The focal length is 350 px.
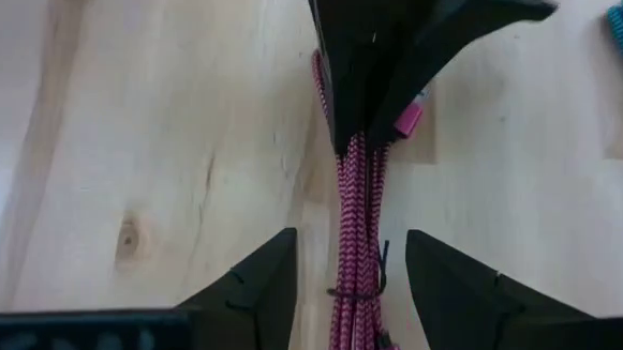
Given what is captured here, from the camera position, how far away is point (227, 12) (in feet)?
0.578

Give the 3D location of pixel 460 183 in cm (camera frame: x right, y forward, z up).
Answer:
(7.2, 16.5, -0.4)

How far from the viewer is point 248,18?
17.6 cm

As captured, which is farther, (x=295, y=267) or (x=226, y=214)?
(x=226, y=214)

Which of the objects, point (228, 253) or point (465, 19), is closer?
point (465, 19)

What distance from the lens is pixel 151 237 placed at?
5.77 inches

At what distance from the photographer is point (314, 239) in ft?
0.500

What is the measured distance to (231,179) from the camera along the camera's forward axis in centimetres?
15.6

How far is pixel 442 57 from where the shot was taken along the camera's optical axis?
0.112 metres

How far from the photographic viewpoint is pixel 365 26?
0.353ft

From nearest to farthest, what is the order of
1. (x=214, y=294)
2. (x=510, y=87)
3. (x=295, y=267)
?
(x=214, y=294), (x=295, y=267), (x=510, y=87)

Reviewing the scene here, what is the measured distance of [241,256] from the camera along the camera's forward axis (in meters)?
0.148

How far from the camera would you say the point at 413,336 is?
0.146 meters

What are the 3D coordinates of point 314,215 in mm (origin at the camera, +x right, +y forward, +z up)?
(2, 155, -18)

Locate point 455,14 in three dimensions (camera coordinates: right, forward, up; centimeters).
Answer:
(4.0, 9.7, 4.5)

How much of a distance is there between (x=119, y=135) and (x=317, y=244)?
100 mm

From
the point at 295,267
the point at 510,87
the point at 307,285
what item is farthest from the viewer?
the point at 510,87

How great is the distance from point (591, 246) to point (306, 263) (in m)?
0.140

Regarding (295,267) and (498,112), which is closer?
(295,267)

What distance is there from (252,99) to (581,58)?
18.4 centimetres

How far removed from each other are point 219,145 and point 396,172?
0.083m

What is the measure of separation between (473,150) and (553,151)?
45 mm

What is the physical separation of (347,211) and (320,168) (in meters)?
0.030
